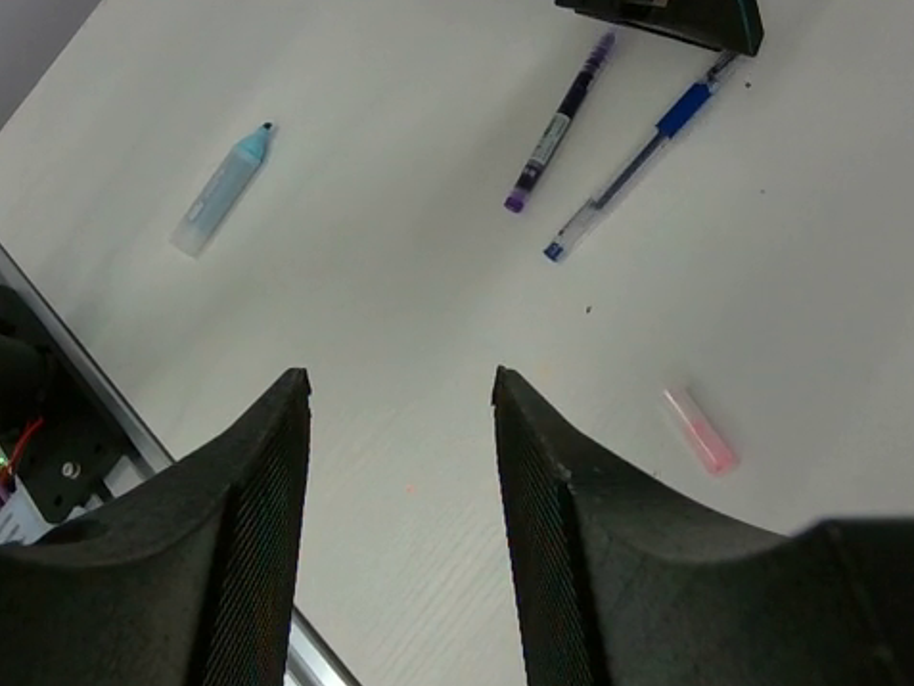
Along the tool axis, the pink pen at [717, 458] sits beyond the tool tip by 6.6 centimeters.
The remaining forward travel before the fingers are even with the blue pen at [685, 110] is 22.7 centimeters.
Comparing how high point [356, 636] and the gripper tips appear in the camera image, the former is lower.
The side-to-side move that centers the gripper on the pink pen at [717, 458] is 13.2 centimeters to the right.
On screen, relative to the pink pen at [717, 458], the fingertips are higher.
